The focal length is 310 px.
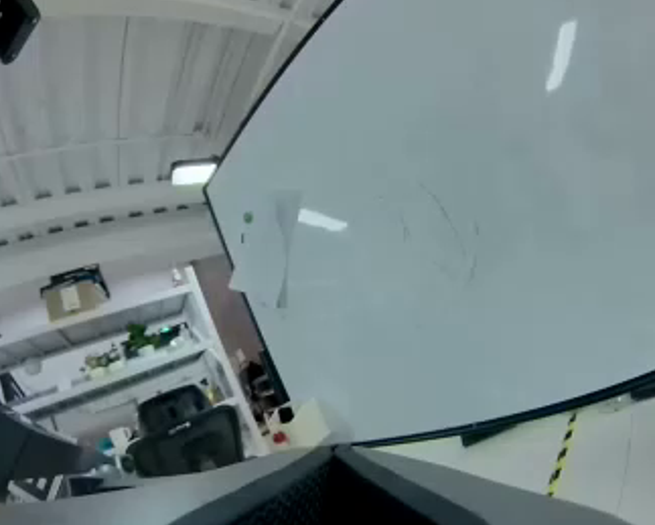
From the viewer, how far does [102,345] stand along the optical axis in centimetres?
182.8

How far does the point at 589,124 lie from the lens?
0.335 meters

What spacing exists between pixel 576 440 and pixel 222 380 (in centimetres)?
228.4

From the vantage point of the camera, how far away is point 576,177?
356mm

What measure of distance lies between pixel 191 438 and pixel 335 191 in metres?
1.216

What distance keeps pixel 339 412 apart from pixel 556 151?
702 mm

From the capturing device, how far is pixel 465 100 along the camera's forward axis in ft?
1.479

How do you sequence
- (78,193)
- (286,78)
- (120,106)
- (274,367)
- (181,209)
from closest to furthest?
1. (286,78)
2. (274,367)
3. (120,106)
4. (78,193)
5. (181,209)

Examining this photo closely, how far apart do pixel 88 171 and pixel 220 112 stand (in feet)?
3.733

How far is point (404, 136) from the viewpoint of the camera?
53.0 centimetres

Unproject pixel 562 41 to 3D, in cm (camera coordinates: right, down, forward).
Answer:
(34.5, -34.0, 33.6)

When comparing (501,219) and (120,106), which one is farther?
(120,106)

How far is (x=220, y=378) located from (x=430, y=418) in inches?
77.37

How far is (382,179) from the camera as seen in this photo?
1.871 ft

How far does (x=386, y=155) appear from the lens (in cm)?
55.9

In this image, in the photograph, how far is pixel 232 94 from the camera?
2.097 metres

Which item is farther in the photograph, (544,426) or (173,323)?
(173,323)

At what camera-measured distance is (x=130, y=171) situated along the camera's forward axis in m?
2.290

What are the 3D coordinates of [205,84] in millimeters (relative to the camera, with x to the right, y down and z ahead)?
(-849, -1257, 1928)

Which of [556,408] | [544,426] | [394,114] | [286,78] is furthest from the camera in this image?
[544,426]

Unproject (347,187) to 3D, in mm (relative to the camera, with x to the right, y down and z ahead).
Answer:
(41, -156, 625)

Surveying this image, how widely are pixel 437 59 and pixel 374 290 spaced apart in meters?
0.447

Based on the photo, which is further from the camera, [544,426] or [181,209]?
[181,209]
